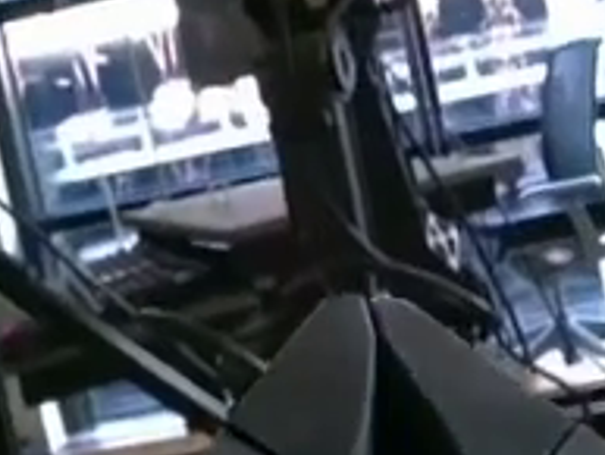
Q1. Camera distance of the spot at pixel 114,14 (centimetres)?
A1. 362.1 centimetres.

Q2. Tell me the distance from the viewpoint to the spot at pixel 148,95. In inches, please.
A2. 142.6 inches.

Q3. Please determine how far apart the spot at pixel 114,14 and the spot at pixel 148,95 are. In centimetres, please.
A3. 32.3 centimetres.

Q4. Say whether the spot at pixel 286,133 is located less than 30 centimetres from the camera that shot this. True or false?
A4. False.

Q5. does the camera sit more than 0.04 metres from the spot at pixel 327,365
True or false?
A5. True.

